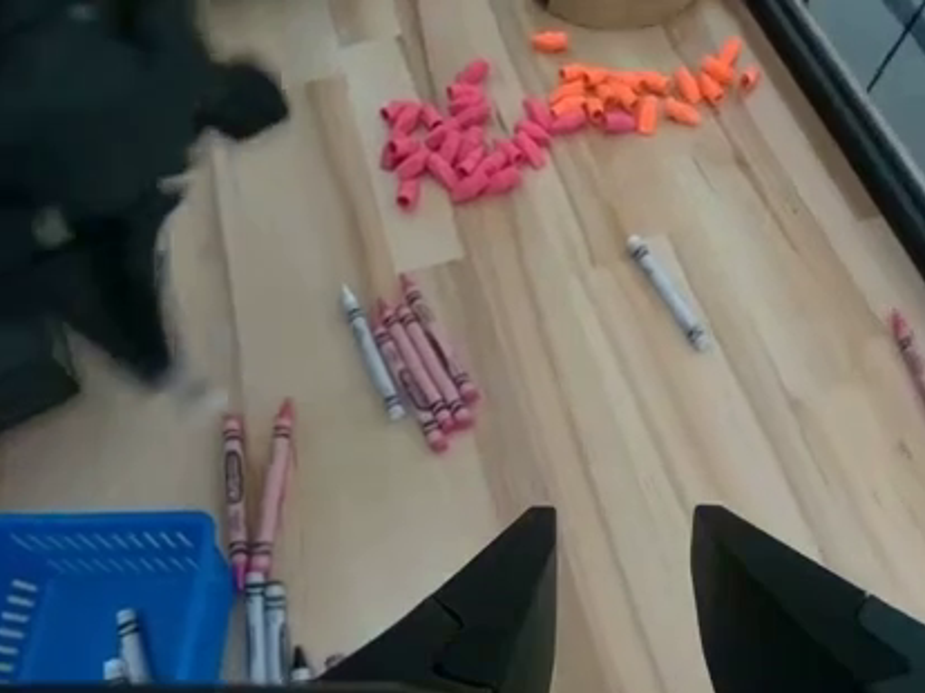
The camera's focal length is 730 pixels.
**Question:** How far should I advance the hand so its fingertips are level with the magenta crayon at (416, 300)? Reply in plain English.
**Answer:** Ignoring sideways offset, the magenta crayon at (416, 300) is ahead of the fingertips along the tool axis by 30.7cm.

**Question:** Figure out whether the magenta crayon at (416, 300) lies left or right of the hand. Reply in plain English.
**Answer:** To line up with the magenta crayon at (416, 300), the gripper must shift left.

**Question:** In this picture, the blue basket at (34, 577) is left of the gripper or right? Reply in plain English.
**Answer:** To bring the tool in line with the blue basket, nudge it left.

**Question:** Is the blue basket still farther away than 36cm along the line the tool tip is pointing? Yes or no?
**Answer:** no

